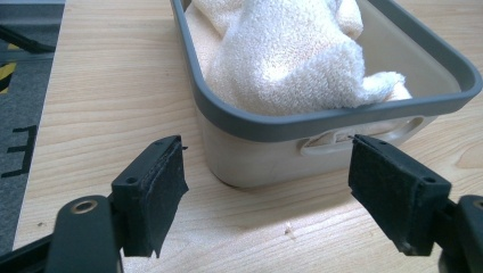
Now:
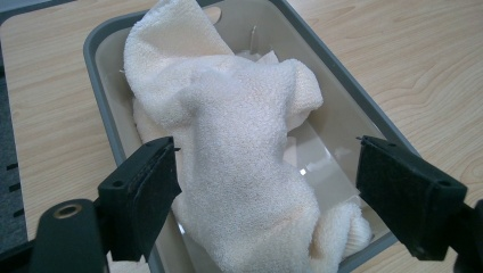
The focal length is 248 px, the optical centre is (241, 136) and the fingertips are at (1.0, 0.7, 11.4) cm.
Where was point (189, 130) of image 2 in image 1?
[239, 11]
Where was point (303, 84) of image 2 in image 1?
[347, 4]
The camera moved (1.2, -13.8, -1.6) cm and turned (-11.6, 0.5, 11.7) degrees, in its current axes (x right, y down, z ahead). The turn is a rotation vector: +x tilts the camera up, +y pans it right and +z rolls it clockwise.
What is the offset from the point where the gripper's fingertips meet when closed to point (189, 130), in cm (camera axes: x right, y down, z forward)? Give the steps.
Same point in image 1: (239, 11)
Lens distortion: small
Corrected for the turn = (239, 11) rotated by (11.6, -0.5, -11.7) degrees = (202, -56)
Parallax in y = -56 - 130 = -186 px
Pixels from centre = -56 - 136 = -192 px
Depth = (focal length * move down - pixels from centre * move ahead) / parallax = (248 * (-13.8) - (-192) * (-1.6)) / (-186) = (-3422.4 - 307.2) / (-186) = -3729.6 / (-186) = 20.1 cm
Right of the camera = (x - centre x) * depth / focal length = (189 - 241) * 20.1 / 248 = -4.2 cm
Down from the camera = (y - centre y) * depth / focal length = (130 - 136) * 20.1 / 248 = -0.5 cm
Offset = (right, down, depth) - fingertips = (-4.2, -0.5, 20.1) - (1.0, 0.7, 11.4) = (-5.2, -1.2, 8.7) cm
Between the fingers? no
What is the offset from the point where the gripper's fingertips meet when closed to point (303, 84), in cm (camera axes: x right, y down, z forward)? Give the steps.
Same point in image 1: (347, 4)
Lens distortion: small
Corrected for the turn = (347, 4) rotated by (11.6, -0.5, -11.7) degrees = (322, -91)
Parallax in y = -91 - 84 = -175 px
Pixels from centre = -91 - 136 = -227 px
Depth = (focal length * move down - pixels from centre * move ahead) / parallax = (248 * (-13.8) - (-227) * (-1.6)) / (-175) = (-3422.4 - 363.2) / (-175) = -3785.6 / (-175) = 21.6 cm
Right of the camera = (x - centre x) * depth / focal length = (303 - 241) * 21.6 / 248 = 5.4 cm
Down from the camera = (y - centre y) * depth / focal length = (84 - 136) * 21.6 / 248 = -4.5 cm
Offset = (right, down, depth) - fingertips = (5.4, -4.5, 21.6) - (1.0, 0.7, 11.4) = (4.4, -5.2, 10.2) cm
Between the fingers? no
